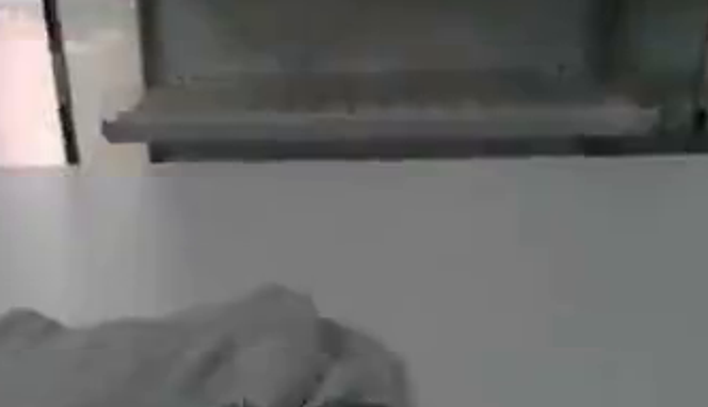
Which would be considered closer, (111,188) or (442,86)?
(111,188)

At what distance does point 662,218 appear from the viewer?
495 millimetres

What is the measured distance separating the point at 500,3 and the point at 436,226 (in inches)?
43.90

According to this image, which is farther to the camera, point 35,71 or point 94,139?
point 35,71

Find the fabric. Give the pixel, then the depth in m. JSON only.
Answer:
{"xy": [237, 350], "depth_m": 0.293}

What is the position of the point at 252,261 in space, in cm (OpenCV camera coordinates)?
(-6.1, 3.5, 42.0)

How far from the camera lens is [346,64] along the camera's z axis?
1533 millimetres

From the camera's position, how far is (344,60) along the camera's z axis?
5.019 feet

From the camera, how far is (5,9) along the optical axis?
5.699 feet

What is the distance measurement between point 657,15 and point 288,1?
2.303 ft

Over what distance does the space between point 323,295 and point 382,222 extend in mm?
124

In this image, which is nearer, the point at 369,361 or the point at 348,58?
the point at 369,361

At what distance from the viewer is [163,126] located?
1167mm

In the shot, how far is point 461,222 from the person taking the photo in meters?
0.49

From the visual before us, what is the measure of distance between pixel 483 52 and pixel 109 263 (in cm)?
121.9

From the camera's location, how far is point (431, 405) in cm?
27.8

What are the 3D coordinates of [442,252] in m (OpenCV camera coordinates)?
(0.053, 0.031, 0.437)

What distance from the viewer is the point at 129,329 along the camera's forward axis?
32.2 cm
